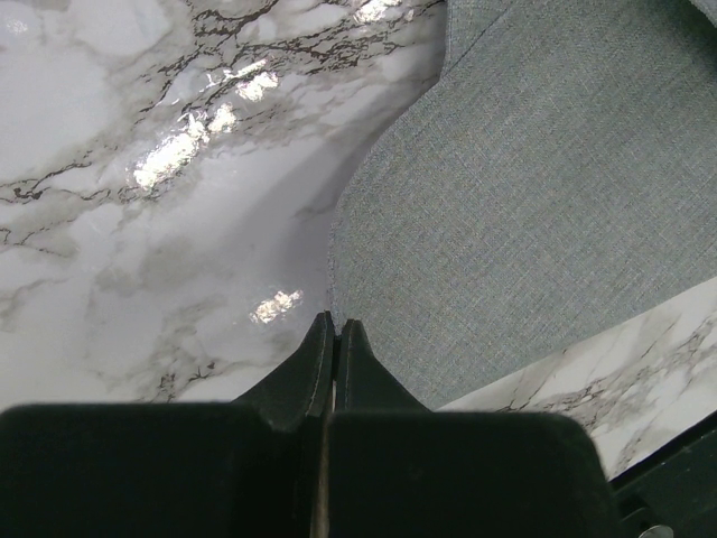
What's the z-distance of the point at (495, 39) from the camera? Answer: approximately 17.9 centimetres
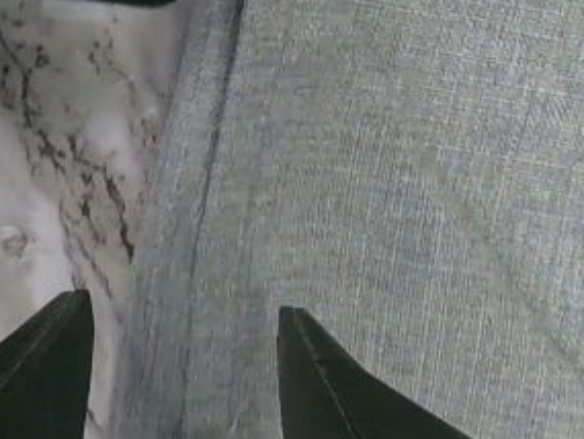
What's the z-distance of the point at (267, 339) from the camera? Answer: approximately 17.8 centimetres
